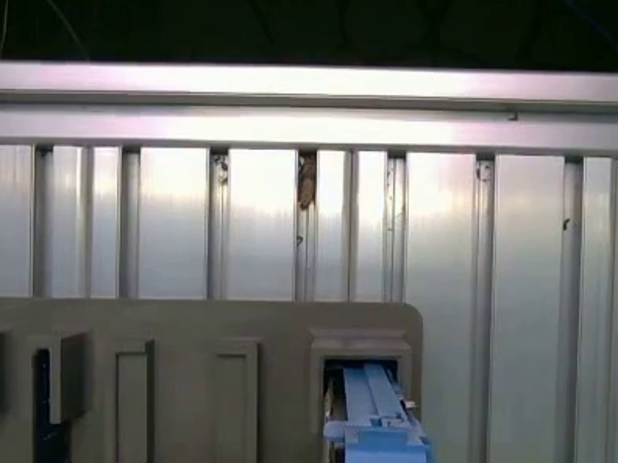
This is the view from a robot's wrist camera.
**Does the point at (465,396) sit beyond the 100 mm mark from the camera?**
Yes

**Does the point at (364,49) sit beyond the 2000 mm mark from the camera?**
No

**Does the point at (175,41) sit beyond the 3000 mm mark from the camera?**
No

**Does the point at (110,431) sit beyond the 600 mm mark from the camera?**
No

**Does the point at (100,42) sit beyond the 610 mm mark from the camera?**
Yes

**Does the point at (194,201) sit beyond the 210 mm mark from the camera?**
Yes

